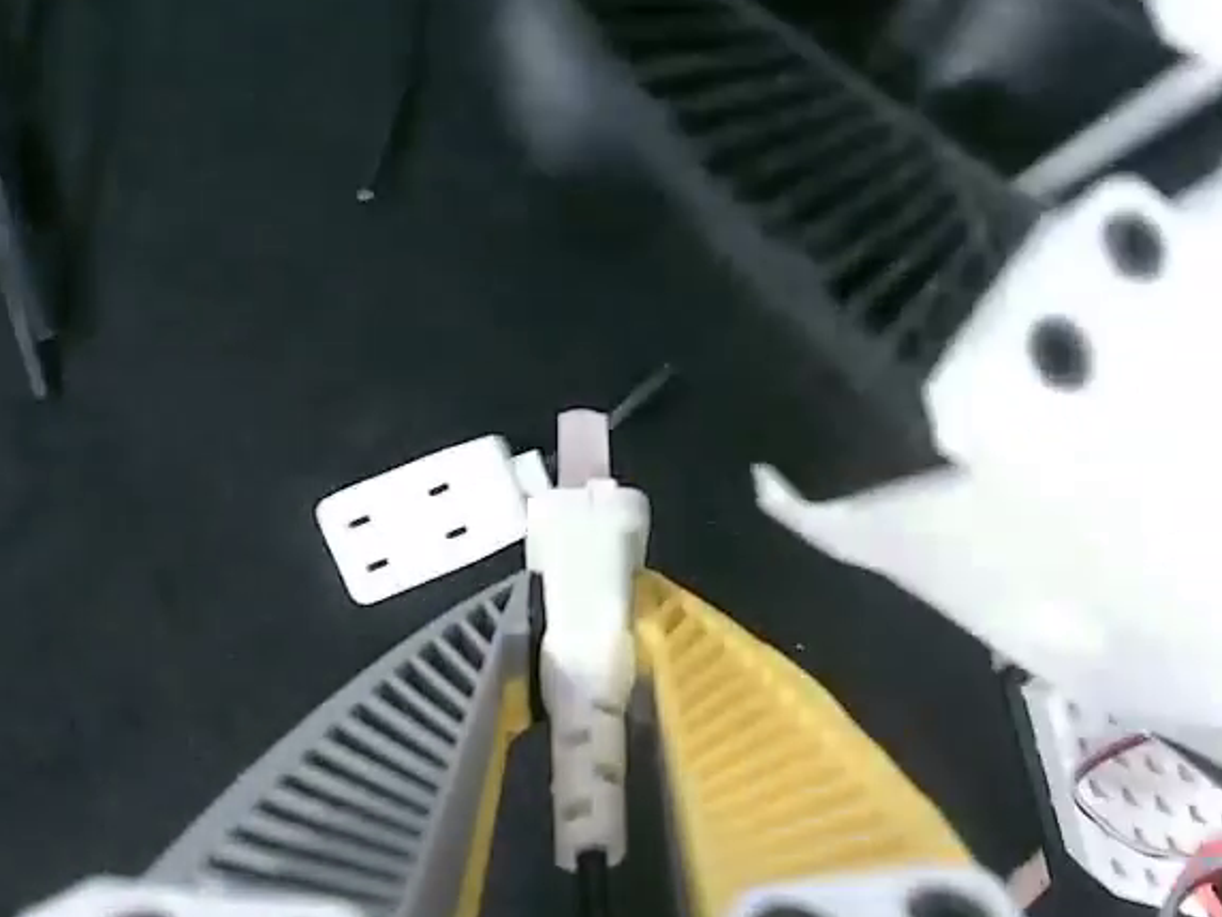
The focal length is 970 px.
[request] From this photo, how wide is the white socket block near 417,518 (millimeters)? No need to be exact.
[reply] Approx. 31 millimeters
[request] Identify whichever of the white plug near 588,558 and the white socket block near 417,518 lies farther from the camera.
[reply] The white socket block
[request] What's the real length of the white socket block near 417,518, longest dimension (millimeters)? No need to be exact.
[reply] Approx. 52 millimeters
